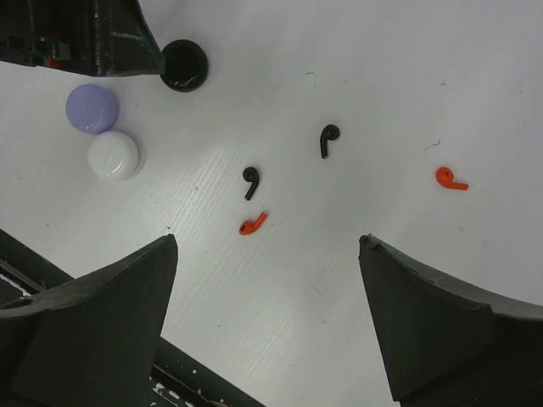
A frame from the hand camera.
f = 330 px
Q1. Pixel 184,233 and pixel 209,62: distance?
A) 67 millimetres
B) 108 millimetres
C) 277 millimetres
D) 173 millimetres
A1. D

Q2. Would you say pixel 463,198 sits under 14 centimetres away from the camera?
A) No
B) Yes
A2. A

